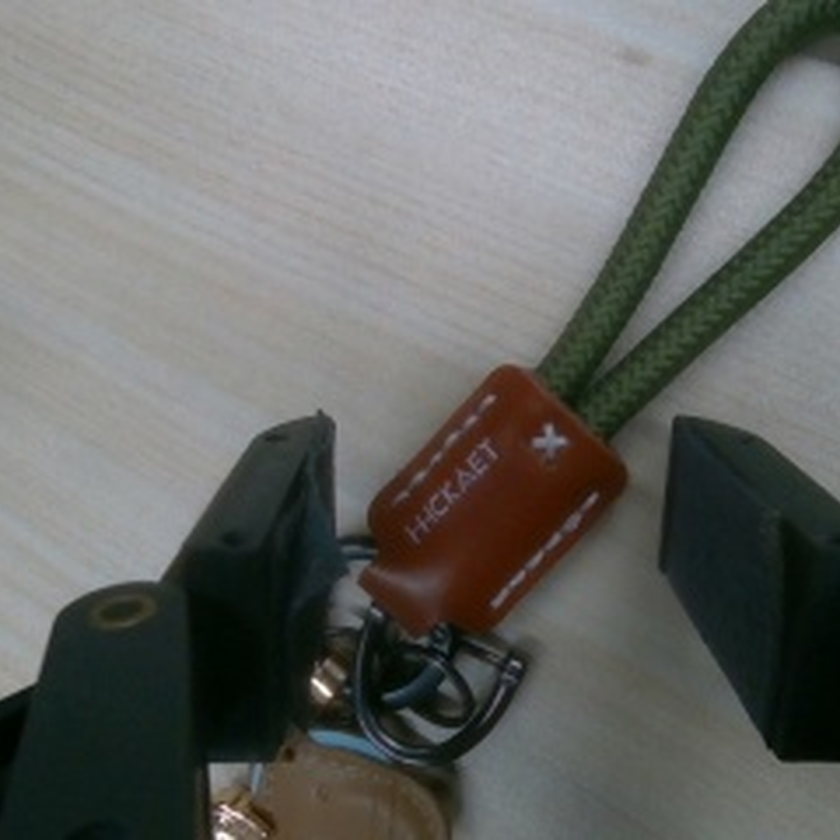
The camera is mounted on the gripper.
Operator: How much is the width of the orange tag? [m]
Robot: 0.025 m
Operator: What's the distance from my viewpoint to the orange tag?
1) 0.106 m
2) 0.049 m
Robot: 1
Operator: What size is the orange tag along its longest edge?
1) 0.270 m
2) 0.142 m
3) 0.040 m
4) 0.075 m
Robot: 3
